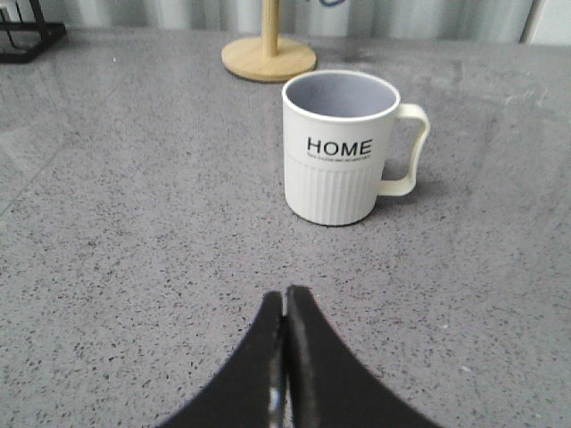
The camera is 23.0 cm above the countertop.
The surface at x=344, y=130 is 8.7 cm above the countertop.
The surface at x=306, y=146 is 6.9 cm above the countertop.
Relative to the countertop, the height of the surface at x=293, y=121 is 8.3 cm.
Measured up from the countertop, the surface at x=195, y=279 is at 0.0 cm.
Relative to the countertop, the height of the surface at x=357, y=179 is 4.4 cm.
